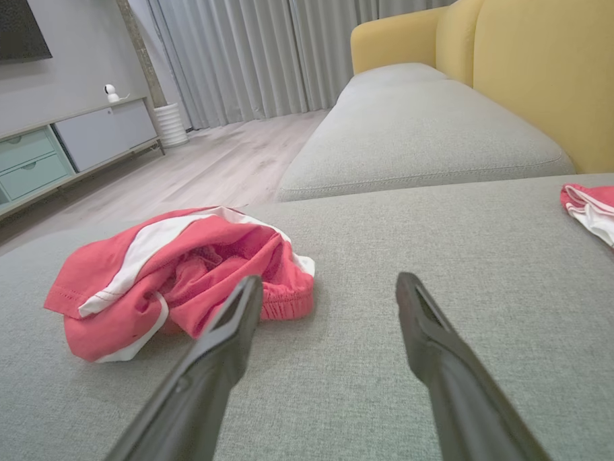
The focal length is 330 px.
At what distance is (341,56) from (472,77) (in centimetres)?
229.7

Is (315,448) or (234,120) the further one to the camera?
(234,120)

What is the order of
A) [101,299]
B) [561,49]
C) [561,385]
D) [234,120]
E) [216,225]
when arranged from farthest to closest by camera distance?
[234,120] > [561,49] > [216,225] > [101,299] > [561,385]

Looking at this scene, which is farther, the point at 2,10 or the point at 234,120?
the point at 234,120

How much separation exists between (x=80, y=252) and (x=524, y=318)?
0.328 metres

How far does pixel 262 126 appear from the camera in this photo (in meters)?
3.437

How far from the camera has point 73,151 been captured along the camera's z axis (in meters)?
2.219

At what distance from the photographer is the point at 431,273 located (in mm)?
254

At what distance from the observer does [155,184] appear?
7.396 feet

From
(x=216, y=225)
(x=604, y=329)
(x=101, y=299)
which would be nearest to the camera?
(x=604, y=329)

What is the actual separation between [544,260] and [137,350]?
307 mm

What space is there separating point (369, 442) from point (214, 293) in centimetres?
12.8

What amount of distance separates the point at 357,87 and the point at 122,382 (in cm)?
177.3

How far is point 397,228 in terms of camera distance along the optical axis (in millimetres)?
326

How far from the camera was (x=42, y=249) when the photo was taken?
516mm

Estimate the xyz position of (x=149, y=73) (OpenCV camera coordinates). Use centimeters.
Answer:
(-143.1, -142.4, 319.2)

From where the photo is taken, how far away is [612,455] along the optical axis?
129mm

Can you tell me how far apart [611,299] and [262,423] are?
0.769 ft

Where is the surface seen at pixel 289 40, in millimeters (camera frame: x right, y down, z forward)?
(-174, -1891, 3472)

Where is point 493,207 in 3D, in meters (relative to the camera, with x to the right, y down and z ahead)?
(0.192, -0.024, 0.334)

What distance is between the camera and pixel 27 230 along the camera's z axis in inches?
76.01

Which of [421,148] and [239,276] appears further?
[421,148]

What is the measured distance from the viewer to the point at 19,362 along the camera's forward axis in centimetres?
27.3
